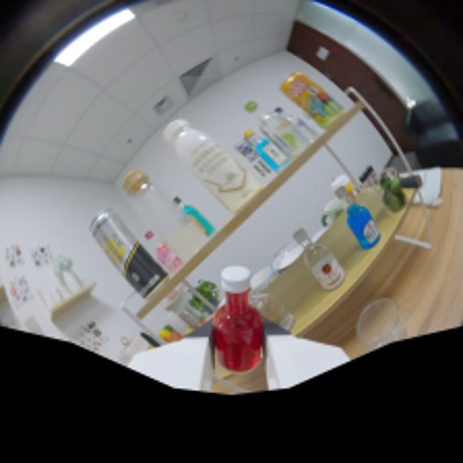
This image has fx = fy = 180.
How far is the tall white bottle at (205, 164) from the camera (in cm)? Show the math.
Real size ≈ 4.4 cm
Opposite edges: (195, 175), (222, 148)
Apparent size = √((222 - 195)² + (175 - 148)²) = 38 px
Depth = focal length × real size / apparent size = 180 × 4.4 / 38 = 20.8 cm
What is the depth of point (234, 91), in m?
1.82
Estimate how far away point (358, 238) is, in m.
0.21
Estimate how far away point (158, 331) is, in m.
1.07
